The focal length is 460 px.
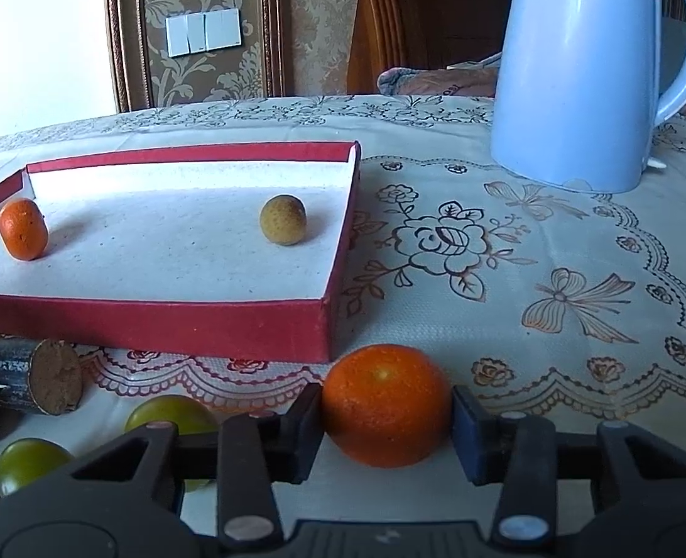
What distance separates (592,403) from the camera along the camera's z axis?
0.165 metres

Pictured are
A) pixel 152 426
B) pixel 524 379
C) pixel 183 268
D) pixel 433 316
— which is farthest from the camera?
pixel 183 268

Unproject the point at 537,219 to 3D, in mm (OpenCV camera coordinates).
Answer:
(130, -41, 295)

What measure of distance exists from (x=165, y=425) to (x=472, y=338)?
0.149 metres

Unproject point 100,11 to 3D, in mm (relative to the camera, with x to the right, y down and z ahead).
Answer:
(-505, -535, 743)

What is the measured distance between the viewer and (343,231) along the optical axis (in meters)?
0.232

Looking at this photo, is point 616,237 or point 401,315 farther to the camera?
point 616,237

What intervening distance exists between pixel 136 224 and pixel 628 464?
0.321 m

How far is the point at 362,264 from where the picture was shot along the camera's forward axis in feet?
0.850

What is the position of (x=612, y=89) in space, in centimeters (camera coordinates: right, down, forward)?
(21.0, -15.2, 30.4)

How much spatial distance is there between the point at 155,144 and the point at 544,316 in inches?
17.25

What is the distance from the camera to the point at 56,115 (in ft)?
2.700

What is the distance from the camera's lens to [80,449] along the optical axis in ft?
0.516

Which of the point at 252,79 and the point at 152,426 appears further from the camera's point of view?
the point at 252,79

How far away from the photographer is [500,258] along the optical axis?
25.8 centimetres

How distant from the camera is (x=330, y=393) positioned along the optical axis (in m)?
0.130

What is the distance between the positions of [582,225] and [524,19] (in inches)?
7.25

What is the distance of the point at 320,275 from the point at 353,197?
5.5 centimetres

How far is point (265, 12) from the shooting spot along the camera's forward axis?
963 mm

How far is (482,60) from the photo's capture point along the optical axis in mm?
1351

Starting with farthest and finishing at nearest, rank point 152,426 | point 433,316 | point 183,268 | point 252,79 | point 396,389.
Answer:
point 252,79, point 183,268, point 433,316, point 396,389, point 152,426

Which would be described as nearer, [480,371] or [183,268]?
[480,371]

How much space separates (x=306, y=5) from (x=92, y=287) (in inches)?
42.67
